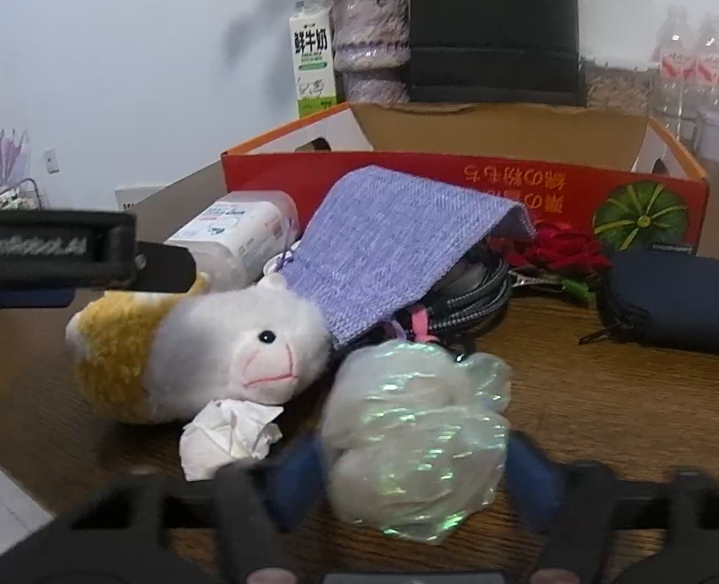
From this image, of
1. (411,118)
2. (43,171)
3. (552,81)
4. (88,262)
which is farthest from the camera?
(43,171)

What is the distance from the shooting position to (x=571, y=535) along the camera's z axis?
0.061 metres

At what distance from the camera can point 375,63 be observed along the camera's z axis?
0.707 m

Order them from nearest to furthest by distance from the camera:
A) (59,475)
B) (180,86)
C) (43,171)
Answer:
(59,475) < (180,86) < (43,171)

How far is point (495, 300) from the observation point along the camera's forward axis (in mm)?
232

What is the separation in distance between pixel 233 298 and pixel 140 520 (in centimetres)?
13.9

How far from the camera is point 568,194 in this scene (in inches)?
10.11

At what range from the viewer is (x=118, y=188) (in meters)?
1.321

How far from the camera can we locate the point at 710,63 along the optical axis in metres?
0.523

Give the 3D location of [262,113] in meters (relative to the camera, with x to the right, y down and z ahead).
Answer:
(-0.216, -0.387, 0.982)

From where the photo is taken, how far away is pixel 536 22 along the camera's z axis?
57.4cm

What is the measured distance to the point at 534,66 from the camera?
60.7 cm

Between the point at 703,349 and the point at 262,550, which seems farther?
the point at 703,349

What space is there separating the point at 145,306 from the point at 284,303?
0.061 metres

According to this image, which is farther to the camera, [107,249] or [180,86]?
[180,86]

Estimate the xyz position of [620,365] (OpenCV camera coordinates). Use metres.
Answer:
(0.123, 0.034, 0.203)

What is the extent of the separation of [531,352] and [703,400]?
8.8 cm

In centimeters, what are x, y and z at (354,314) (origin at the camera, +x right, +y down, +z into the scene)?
(-0.2, 1.0, 21.3)

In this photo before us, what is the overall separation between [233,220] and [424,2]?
0.544 metres

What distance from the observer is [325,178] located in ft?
1.032

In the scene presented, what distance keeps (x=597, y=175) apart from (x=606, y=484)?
8.53 inches

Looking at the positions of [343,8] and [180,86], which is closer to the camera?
[343,8]

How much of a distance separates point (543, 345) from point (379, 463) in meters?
0.140
